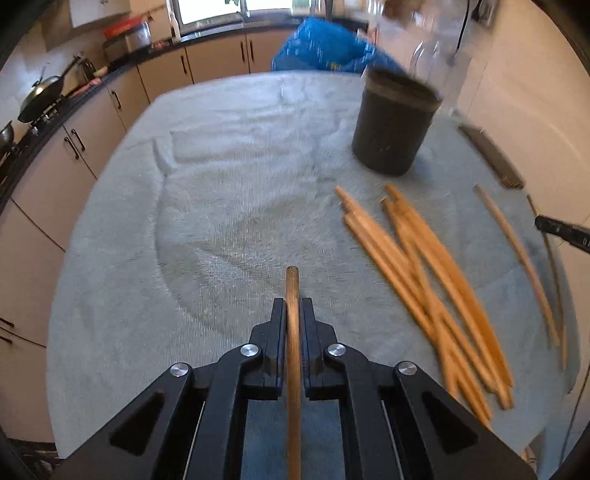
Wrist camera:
Query: Camera distance of the spot at 331,277? Reply in plain English.
Result: The distance between the lens and the spot at 331,277 is 165 millimeters.
Query: Camera distance of the grey cloth at 219,183? Reply in plain English.
Result: The distance between the lens and the grey cloth at 219,183 is 217 millimeters.
Query: Camera distance of the spot at 136,255? Reply in plain English.
Result: The distance between the lens and the spot at 136,255 is 172 millimeters.
Query: Camera distance of the dark holder cup at 394,121? Reply in plain English.
Result: The distance between the lens and the dark holder cup at 394,121 is 174 millimeters.
Query: Camera distance of the spot at 247,64? Reply in plain English.
Result: The distance between the lens and the spot at 247,64 is 1057 millimeters.
Query: Camera distance of the spot at 128,181? Reply in plain English.
Result: The distance between the lens and the spot at 128,181 is 226 millimeters.
